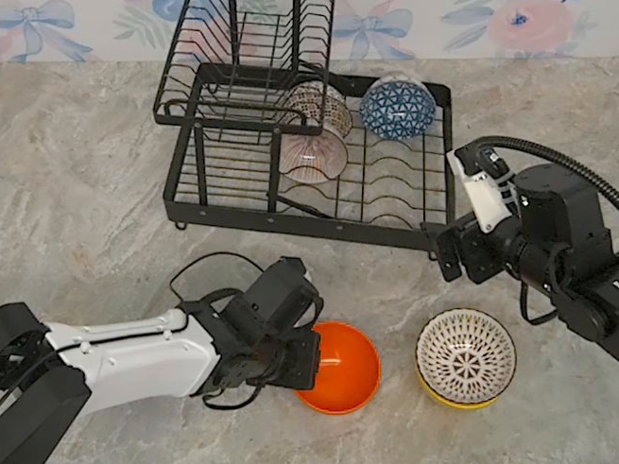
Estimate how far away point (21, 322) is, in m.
0.491
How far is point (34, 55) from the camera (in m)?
1.246
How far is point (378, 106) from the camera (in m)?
1.133
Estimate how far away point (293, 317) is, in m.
0.722
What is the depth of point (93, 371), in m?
0.494
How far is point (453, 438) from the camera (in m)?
0.845
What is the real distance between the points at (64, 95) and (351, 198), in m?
0.514
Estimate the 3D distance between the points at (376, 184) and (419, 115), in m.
0.141
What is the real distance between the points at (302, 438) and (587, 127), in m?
0.688
